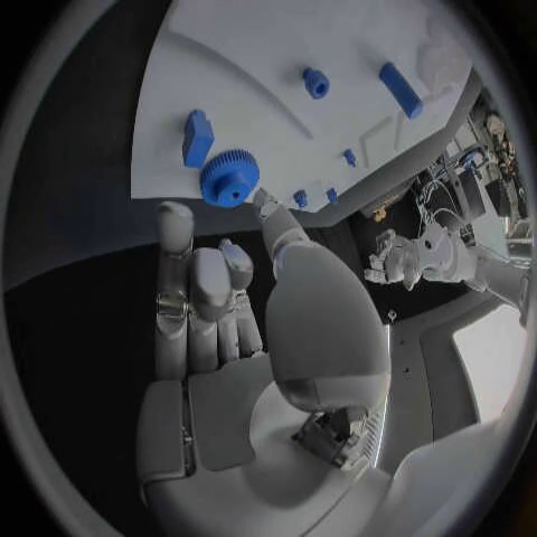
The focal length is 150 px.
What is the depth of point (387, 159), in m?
0.216
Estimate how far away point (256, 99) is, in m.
0.078
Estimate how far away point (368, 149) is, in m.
0.166
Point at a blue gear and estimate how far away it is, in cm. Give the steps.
Location: (229, 178)
Edge pixels: (229, 151), (229, 207)
Apparent size = 207 - 151 = 56 px
Real size ~ 4.6 cm
Distance = focal length * real size / apparent size = 150 * 4.6 / 56 = 12.3 cm
